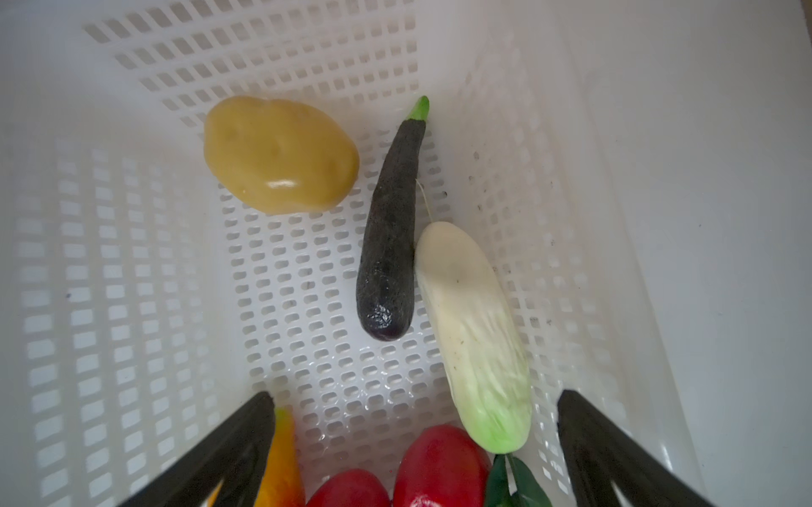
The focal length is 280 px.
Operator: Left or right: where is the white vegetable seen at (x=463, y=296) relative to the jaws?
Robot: Right
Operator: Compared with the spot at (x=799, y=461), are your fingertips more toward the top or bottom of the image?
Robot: Top
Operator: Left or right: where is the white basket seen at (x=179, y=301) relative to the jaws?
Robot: Left
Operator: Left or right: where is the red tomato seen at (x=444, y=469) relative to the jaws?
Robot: Right
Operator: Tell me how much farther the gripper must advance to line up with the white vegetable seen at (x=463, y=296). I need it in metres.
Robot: 0.07m
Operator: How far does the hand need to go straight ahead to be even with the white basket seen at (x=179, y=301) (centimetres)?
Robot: 8cm
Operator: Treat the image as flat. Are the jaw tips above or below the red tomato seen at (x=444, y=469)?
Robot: Above
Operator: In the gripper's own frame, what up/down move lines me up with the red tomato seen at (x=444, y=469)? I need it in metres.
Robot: Down: 0.09m
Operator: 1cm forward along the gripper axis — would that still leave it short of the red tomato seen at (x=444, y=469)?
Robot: Yes
